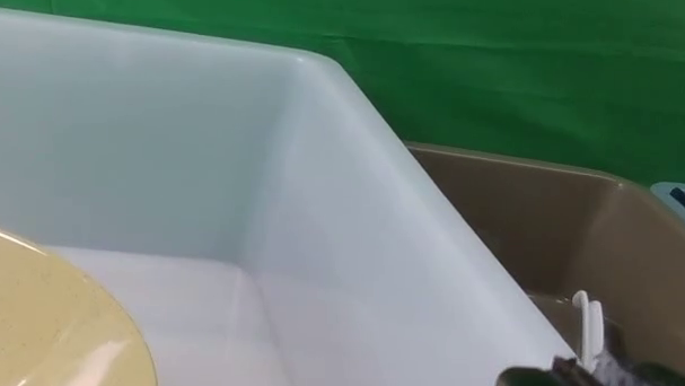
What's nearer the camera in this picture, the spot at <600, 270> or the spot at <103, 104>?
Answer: the spot at <103, 104>
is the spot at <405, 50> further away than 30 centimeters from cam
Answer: yes
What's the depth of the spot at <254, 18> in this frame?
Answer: roughly 66.9 centimeters
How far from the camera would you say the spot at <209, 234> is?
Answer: roughly 67.5 centimeters
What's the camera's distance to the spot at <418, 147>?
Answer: roughly 71.8 centimeters
